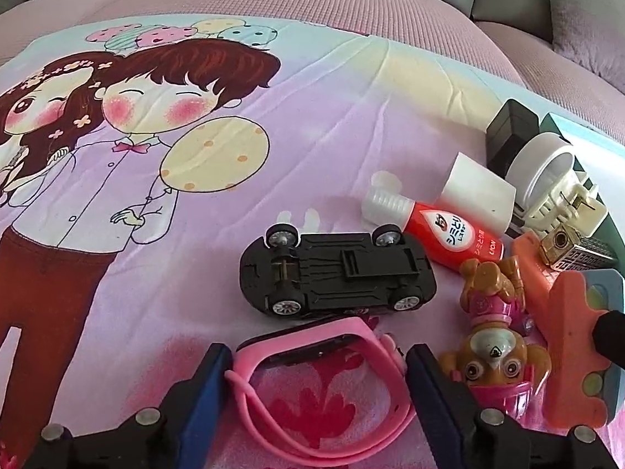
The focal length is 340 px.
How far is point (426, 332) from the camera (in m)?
0.141
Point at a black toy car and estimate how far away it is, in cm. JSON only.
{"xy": [359, 273], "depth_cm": 12.3}
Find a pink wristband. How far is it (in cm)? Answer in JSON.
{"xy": [380, 353], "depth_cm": 11.7}
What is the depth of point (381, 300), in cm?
12.1
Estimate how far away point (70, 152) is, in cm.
16.9
